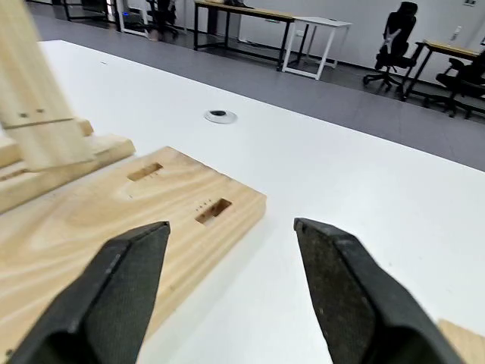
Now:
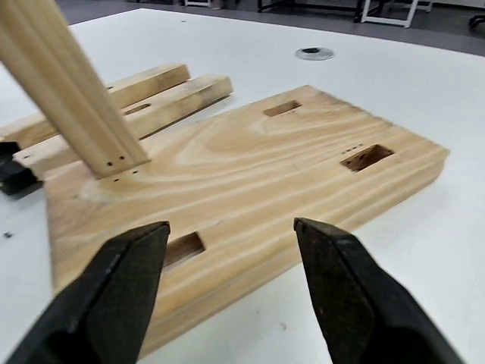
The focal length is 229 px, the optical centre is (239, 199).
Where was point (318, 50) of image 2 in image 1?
[224, 113]
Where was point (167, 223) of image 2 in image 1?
on the gripper
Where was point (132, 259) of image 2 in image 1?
on the gripper
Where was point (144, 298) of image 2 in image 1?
on the gripper
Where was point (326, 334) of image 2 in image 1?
on the gripper
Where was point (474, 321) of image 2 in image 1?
out of view
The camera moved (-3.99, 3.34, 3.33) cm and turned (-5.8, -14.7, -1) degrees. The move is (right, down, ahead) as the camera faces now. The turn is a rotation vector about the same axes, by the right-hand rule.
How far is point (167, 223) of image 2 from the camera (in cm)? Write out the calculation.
Match in image 1: it moves with the camera, so can't triangulate
Estimated depth ≈ 9.5 cm
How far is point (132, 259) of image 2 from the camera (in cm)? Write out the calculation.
Match in image 1: it moves with the camera, so can't triangulate
Estimated depth ≈ 6.9 cm
